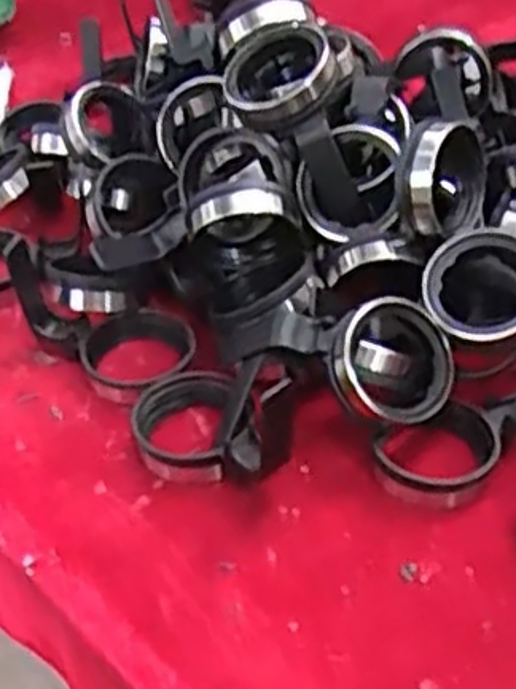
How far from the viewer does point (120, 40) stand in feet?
3.215

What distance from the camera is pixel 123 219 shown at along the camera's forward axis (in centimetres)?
66.4

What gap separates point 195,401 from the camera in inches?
22.92

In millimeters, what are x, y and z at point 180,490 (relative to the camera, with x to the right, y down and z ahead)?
(-42, 80, 542)

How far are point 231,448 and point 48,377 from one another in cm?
14.4

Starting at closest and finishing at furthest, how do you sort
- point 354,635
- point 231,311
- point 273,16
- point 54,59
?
point 354,635, point 231,311, point 273,16, point 54,59

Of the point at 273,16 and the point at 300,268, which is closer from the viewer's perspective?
the point at 300,268

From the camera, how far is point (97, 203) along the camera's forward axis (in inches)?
25.70

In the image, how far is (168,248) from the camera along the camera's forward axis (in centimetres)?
62.8

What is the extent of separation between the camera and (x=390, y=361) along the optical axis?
21.78 inches

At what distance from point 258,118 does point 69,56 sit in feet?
1.432

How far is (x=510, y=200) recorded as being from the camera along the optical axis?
62.9 centimetres

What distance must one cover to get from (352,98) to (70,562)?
0.320 metres

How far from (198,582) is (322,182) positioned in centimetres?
26.1

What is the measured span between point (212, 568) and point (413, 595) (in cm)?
10.1

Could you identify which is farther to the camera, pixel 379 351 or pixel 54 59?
pixel 54 59

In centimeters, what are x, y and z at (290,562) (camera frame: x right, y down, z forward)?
(1.7, 11.1, 50.3)

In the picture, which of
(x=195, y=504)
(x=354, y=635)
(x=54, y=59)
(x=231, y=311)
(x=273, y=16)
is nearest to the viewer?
(x=354, y=635)

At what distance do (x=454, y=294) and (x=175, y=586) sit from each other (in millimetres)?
274

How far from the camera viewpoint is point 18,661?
1.308 meters

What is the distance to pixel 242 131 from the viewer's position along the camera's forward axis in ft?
2.054

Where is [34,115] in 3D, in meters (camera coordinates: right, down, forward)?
(-0.164, -0.167, 0.735)

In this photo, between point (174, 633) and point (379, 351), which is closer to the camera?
point (174, 633)
